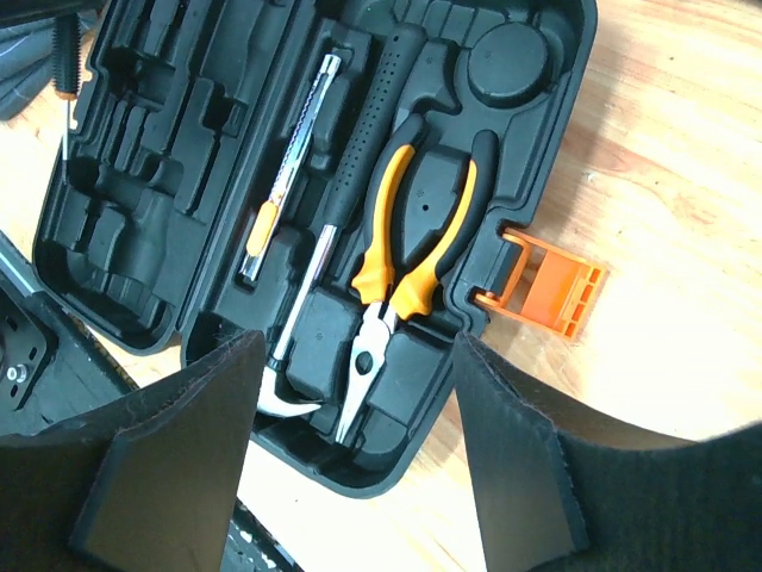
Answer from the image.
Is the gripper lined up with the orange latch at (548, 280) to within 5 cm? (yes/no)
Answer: No
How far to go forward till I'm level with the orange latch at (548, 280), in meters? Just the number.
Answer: 0.053
